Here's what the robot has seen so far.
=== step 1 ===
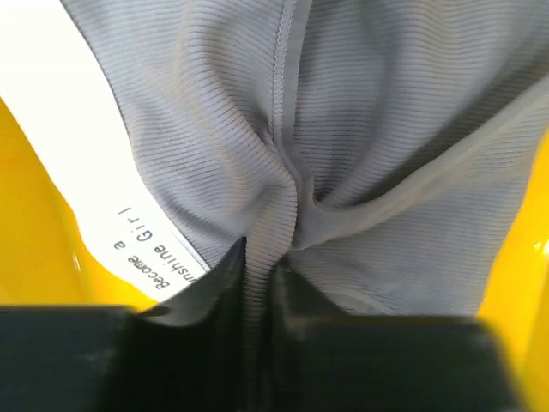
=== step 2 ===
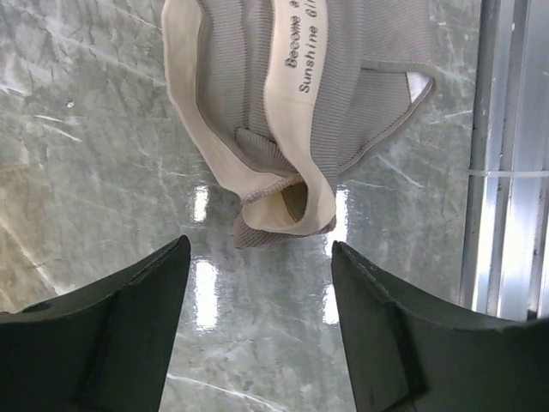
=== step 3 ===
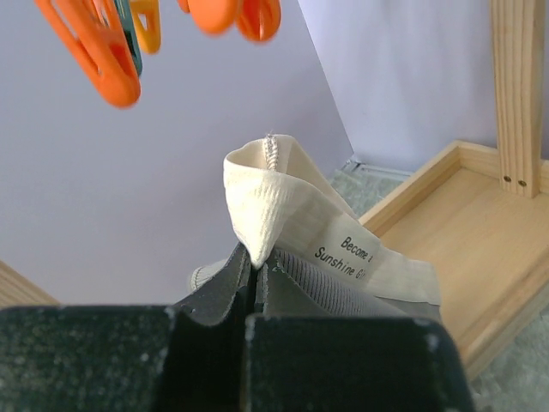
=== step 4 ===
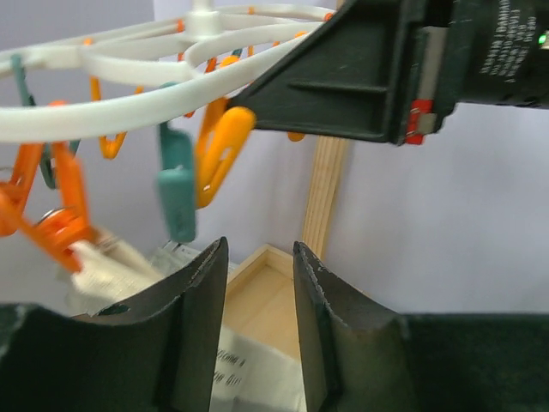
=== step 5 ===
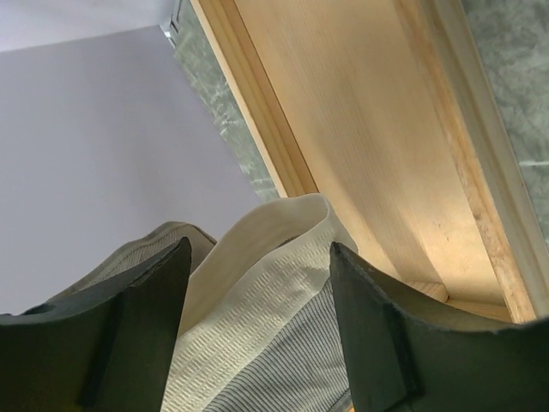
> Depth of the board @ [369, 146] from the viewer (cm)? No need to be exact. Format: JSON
{"result_cm": 34}
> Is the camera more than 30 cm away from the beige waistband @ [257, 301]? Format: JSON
{"result": false}
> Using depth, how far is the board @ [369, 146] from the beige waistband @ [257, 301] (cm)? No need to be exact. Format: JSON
{"result_cm": 23}
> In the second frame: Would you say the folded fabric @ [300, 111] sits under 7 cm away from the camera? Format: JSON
{"result": false}
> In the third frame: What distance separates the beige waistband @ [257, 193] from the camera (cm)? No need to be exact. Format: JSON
{"result_cm": 12}
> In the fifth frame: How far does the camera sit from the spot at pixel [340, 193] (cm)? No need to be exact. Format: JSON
{"result_cm": 40}
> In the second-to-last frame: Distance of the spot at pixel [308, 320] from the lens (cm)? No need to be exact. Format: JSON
{"result_cm": 9}
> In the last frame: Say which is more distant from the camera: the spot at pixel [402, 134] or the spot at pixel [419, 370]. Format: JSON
{"result": "spot at pixel [402, 134]"}
